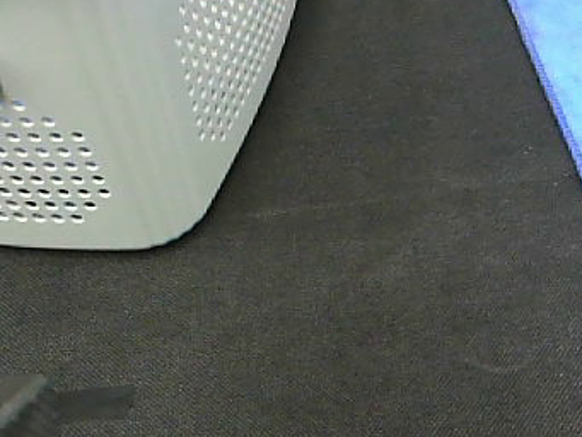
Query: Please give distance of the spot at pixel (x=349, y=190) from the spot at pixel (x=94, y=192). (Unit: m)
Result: 0.14m or so.
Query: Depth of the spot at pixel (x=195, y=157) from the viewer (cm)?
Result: Looks like 44cm.
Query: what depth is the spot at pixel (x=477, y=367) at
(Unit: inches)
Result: The camera is 16in from the spot at pixel (x=477, y=367).
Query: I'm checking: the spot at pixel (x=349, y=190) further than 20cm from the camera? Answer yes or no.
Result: yes
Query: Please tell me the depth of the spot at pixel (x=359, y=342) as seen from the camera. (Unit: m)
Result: 0.41m.
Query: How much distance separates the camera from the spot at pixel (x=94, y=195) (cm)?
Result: The camera is 42cm from the spot at pixel (x=94, y=195).
